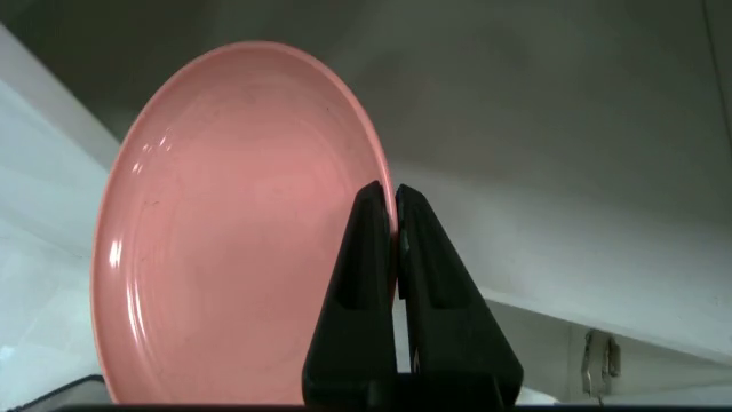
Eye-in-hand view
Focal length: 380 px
If I'm looking through this camera, how far away is the spot at pixel (189, 270)? Roughly is fine.
About 0.17 metres.
Guess how far the spot at pixel (283, 239) is from the lens. Roughly is fine.
About 0.15 metres.
What's the distance to the spot at pixel (407, 23) from the camera position? Roughly is fine.
About 0.34 metres.
Relative to the spot at pixel (232, 180), how far back does the spot at pixel (451, 56) sit? Roughly is fine.
About 0.15 metres.
How much distance separates the camera from the spot at pixel (671, 253)? Roughly is fine.
About 0.22 metres.
Checking: how far is the spot at pixel (695, 377) from my camera right now? Roughly is fine.
About 0.23 metres.
